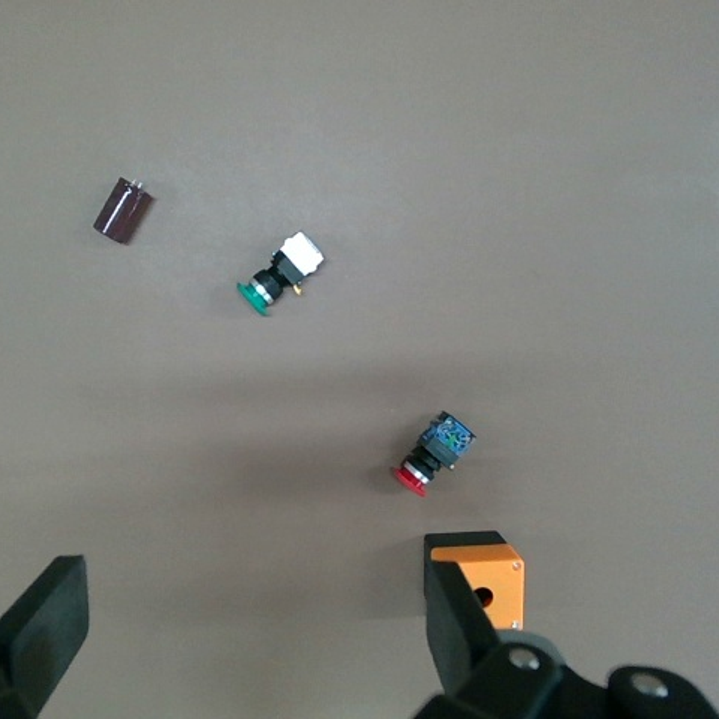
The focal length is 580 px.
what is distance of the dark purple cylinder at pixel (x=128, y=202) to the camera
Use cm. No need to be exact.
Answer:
About 51 centimetres.
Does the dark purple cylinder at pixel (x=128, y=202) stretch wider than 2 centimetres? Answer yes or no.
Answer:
Yes.
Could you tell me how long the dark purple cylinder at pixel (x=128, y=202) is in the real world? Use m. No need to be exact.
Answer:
About 0.05 metres.
